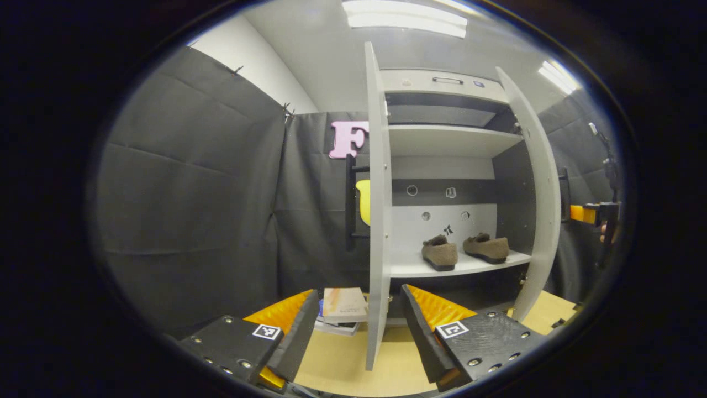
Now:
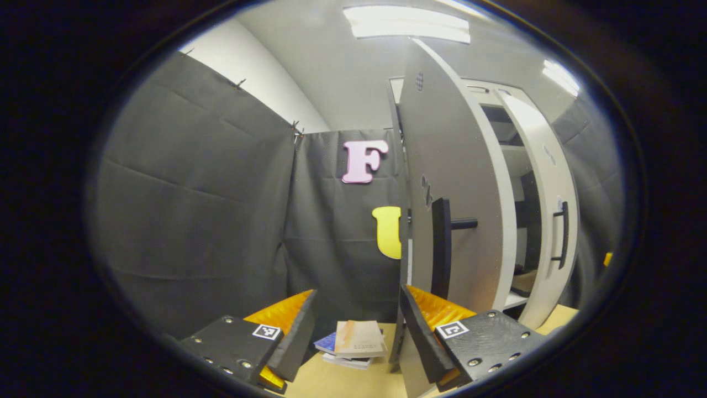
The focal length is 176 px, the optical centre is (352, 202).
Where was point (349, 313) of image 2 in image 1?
[335, 280]
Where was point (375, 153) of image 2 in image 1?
[360, 133]
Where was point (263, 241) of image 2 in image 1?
[255, 212]
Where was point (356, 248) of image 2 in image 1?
[340, 217]
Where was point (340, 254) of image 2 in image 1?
[326, 223]
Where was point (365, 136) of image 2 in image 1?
[352, 117]
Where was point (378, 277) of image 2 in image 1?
[358, 243]
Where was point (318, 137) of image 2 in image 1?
[307, 117]
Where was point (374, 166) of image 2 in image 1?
[359, 143]
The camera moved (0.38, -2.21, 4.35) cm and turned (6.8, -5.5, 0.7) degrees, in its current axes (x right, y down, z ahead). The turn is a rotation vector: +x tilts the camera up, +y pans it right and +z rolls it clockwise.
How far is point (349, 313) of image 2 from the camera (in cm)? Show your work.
Same point in image 1: (335, 280)
Lens distortion: too large to triangulate
Depth ≈ 35.4 cm
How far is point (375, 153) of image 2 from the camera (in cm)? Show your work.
Same point in image 1: (360, 133)
Lens distortion: too large to triangulate
Depth ≈ 40.5 cm
